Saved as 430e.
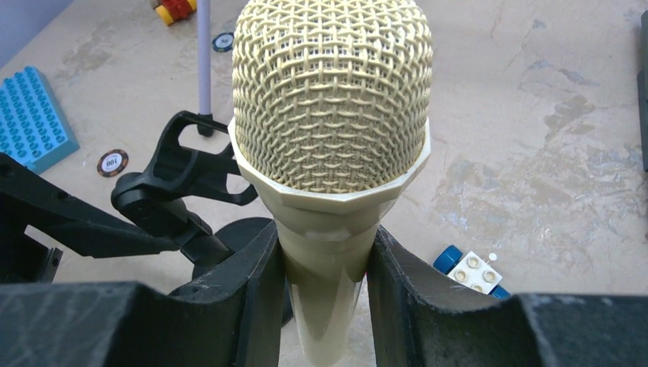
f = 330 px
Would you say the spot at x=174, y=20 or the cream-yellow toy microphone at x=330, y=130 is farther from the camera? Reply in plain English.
The spot at x=174, y=20, it's more distant.
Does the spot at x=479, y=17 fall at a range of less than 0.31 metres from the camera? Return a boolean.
false
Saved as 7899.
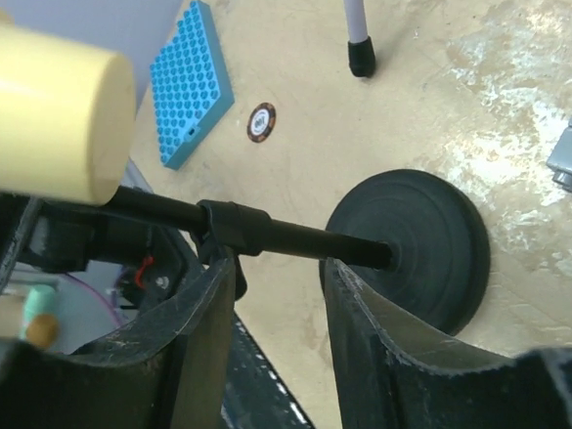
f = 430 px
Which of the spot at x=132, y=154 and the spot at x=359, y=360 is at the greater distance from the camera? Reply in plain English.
The spot at x=132, y=154 is the more distant one.
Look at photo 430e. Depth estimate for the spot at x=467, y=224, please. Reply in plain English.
Close to 0.317 metres.
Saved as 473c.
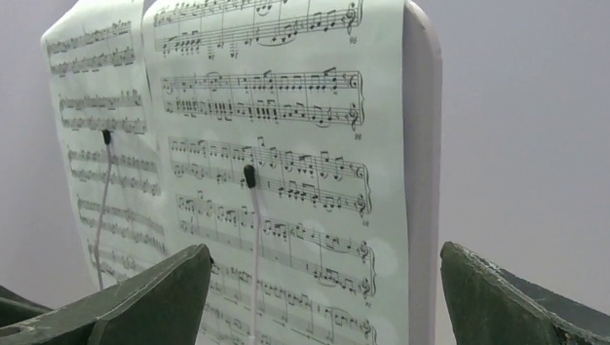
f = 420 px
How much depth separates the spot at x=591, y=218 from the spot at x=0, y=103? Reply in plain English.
About 0.157 metres further away.
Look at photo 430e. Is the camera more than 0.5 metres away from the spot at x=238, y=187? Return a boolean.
false
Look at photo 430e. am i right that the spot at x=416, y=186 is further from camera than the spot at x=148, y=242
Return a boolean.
true
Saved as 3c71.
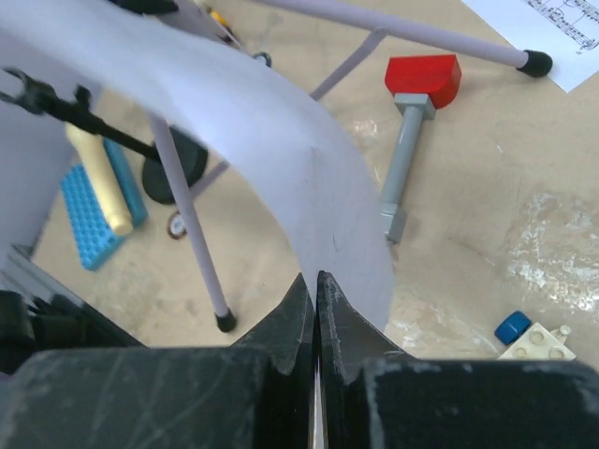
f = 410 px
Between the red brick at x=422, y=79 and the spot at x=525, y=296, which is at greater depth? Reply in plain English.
The more distant is the red brick at x=422, y=79.
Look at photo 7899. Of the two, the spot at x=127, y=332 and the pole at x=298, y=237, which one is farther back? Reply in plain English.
Looks like the pole at x=298, y=237.
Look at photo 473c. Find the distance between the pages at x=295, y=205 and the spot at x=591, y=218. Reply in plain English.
Roughly 0.525 metres.
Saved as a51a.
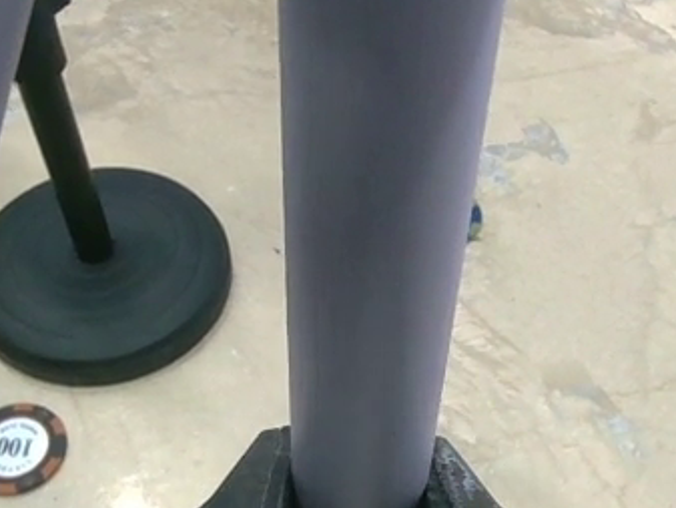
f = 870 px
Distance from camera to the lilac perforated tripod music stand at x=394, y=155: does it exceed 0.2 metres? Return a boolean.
false
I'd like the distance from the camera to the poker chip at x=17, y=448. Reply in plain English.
Maybe 0.342 metres.
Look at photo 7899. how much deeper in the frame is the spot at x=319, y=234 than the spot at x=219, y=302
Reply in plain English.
Something like 0.102 metres.
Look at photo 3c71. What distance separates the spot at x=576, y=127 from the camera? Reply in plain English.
It's roughly 0.314 metres from the lens.
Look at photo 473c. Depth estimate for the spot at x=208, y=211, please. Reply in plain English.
0.294 metres.
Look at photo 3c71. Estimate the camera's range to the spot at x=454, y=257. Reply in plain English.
I'd say 0.342 metres.
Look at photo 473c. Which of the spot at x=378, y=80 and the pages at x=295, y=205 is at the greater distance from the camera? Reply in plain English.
It would be the pages at x=295, y=205.
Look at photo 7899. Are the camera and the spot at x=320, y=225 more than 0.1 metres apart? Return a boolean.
true
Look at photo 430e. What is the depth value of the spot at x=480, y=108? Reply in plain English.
Close to 0.374 metres.
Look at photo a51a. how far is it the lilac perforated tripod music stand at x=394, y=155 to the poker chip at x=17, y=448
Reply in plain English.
It comes to 0.302 metres.
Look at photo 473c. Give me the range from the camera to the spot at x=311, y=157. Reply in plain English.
Roughly 0.212 metres from the viewpoint.
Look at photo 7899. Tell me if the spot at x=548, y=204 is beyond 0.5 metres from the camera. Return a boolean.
false
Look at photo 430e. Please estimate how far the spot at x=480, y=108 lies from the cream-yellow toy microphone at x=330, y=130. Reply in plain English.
Close to 0.359 metres.
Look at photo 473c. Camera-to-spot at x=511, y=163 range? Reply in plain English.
The depth is 0.604 metres.
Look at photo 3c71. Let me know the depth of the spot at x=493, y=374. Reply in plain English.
Approximately 0.031 metres.
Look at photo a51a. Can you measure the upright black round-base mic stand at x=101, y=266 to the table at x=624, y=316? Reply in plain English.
Estimated: 0.234 metres.
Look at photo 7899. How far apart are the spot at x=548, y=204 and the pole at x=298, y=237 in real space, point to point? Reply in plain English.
roughly 0.130 metres
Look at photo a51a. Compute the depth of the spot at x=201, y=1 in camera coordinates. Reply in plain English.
Roughly 0.536 metres.
